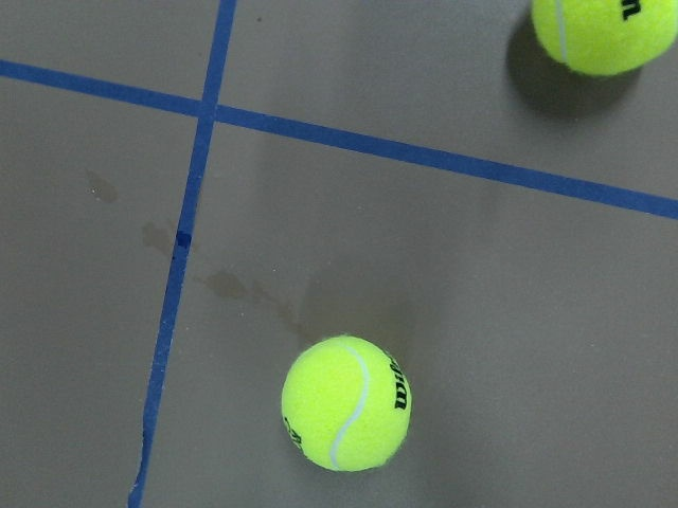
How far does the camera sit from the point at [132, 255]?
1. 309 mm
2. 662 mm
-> 1
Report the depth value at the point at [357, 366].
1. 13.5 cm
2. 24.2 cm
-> 2
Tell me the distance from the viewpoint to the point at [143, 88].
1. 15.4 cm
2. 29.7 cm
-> 2
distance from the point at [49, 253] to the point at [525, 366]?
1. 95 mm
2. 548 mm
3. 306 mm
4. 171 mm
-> 3
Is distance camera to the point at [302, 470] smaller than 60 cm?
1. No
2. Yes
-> 2
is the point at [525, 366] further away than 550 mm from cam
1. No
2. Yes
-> 1
